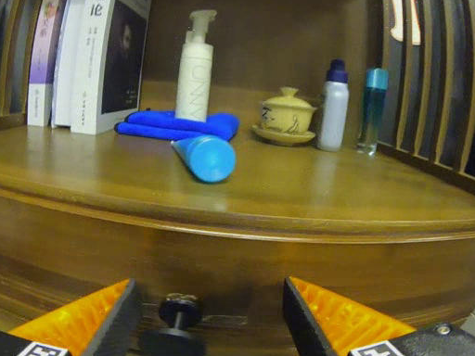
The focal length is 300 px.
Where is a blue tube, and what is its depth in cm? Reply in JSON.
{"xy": [206, 158], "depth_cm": 20.3}
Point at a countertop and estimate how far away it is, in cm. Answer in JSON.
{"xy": [333, 196], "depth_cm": 19.3}
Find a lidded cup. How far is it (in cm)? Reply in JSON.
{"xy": [288, 115], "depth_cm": 36.7}
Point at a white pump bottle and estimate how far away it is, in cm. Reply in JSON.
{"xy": [196, 70], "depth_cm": 37.8}
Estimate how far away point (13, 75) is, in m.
0.321
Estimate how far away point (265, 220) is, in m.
0.153
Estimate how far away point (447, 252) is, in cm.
14.0
